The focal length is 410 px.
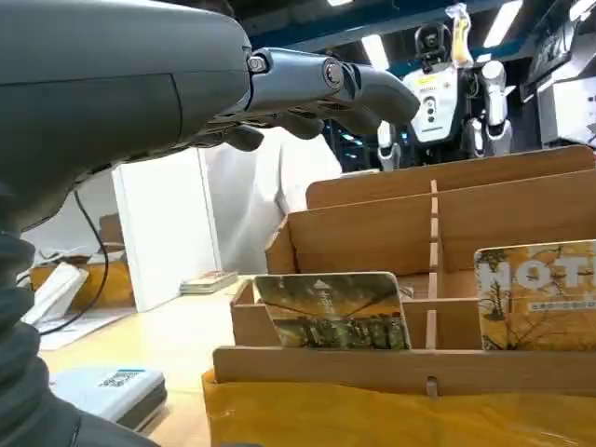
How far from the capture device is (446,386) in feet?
0.469

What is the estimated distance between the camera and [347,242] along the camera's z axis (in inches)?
10.36

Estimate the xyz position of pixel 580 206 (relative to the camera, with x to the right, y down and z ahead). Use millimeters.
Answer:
(158, -10, 223)

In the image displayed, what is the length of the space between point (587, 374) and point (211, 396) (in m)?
0.142

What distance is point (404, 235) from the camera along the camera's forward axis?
0.827ft

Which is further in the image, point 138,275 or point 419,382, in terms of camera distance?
point 138,275

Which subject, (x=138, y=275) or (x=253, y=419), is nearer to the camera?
(x=253, y=419)

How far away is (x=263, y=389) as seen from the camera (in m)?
0.169

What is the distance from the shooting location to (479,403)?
13.8 centimetres

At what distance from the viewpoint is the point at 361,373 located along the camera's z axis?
154 mm

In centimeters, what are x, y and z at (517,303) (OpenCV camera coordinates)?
(7.1, 2.6, 12.9)

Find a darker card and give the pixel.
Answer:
(331, 312)

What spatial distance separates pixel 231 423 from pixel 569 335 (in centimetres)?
13.3

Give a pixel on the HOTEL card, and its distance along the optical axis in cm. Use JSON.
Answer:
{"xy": [578, 293], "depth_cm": 12.2}

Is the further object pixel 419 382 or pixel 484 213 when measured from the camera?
pixel 484 213

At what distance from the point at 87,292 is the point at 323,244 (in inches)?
18.65

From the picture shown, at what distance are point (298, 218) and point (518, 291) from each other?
0.527ft

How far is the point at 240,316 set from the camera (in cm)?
19.7

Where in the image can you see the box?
[504, 237]

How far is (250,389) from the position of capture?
0.559 feet
